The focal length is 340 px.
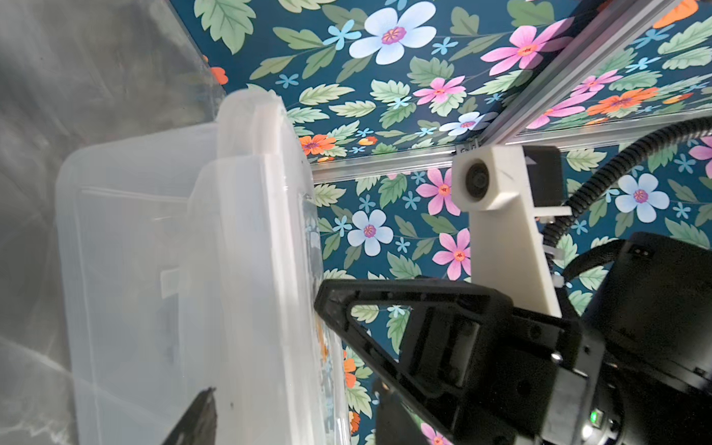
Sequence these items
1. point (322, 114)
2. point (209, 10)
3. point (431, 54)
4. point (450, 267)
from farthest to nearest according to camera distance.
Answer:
point (450, 267) → point (322, 114) → point (431, 54) → point (209, 10)

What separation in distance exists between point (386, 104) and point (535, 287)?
37.4 centimetres

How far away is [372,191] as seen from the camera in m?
0.70

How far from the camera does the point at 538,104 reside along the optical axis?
49.8 cm

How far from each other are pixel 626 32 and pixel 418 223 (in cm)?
39.8

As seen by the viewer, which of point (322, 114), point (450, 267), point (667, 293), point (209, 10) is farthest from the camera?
point (450, 267)

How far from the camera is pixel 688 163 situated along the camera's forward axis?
76.0cm

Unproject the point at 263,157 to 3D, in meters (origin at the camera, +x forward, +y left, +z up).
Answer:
(0.093, 0.027, 0.017)

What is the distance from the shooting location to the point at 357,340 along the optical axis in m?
0.16

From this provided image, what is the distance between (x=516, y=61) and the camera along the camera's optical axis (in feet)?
1.47

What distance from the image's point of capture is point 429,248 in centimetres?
69.9

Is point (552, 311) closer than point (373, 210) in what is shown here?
Yes

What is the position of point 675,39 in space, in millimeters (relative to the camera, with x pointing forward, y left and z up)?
(468, -372, 205)

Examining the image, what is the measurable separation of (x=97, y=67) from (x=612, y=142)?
85.6 cm

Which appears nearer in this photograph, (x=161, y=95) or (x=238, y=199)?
(x=238, y=199)

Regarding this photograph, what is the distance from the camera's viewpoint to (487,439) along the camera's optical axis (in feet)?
0.45

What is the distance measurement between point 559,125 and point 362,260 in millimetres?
430

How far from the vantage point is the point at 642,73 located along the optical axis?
0.54 metres

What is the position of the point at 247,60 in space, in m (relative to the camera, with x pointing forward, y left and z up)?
(0.325, 0.110, 0.153)

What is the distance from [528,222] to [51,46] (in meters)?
0.20

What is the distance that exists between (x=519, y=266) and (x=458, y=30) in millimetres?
284

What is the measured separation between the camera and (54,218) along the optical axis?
0.327 ft

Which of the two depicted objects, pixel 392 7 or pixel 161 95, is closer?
pixel 161 95
